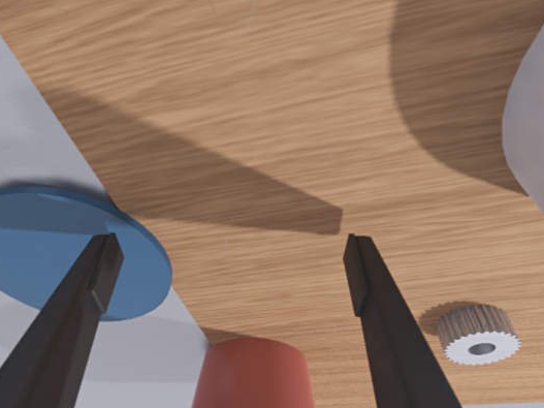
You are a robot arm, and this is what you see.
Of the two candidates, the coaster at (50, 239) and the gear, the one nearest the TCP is the coaster.
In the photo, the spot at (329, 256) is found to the right of the gripper.
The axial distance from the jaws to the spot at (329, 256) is 1.0 cm.
